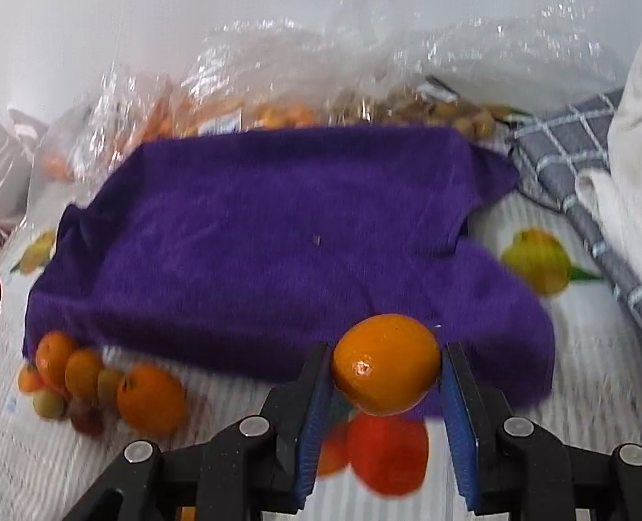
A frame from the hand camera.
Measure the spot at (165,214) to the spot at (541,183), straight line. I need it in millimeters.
Roughly 331 mm in a straight line.
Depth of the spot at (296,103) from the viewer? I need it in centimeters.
About 37.5 cm from the camera.
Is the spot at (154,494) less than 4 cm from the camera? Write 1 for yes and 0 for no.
0
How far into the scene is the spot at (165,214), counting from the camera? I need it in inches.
13.3 in.
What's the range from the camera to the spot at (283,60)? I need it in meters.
Around 0.363 m.
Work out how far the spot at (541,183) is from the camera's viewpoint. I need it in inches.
Estimated at 11.1 in.
